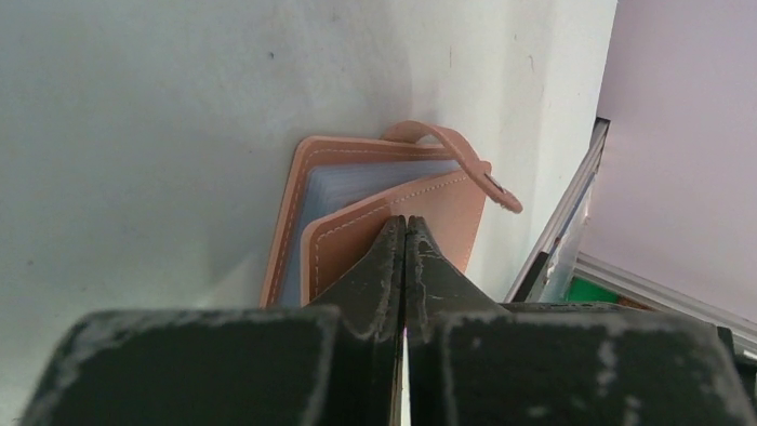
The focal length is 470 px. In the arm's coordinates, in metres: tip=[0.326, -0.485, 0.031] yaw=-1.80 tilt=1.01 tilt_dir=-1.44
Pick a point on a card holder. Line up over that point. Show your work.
Card holder: at (360, 182)
Spot straight below the gripper: (349, 199)
Error right in the picture ≈ -0.004 m
Error up in the picture ≈ 0.012 m
Picture right, in the arm's axes = (cos(yaw), sin(yaw)) = (cos(-1.80), sin(-1.80)) = (-0.227, -0.974)
Picture up, in the arm's axes = (-sin(yaw), cos(yaw)) = (0.974, -0.227)
Move = error right × picture right + error up × picture up = -0.004 × (-0.227, -0.974) + 0.012 × (0.974, -0.227) = (0.013, 0.001) m
New position = tip + move = (0.326, -0.485) + (0.013, 0.001) = (0.339, -0.484) m
Distance to move = √(0.013² + 0.001²) = 0.013 m
Already lined up (within 0.02 m)? 0.013 < 0.02, so yes
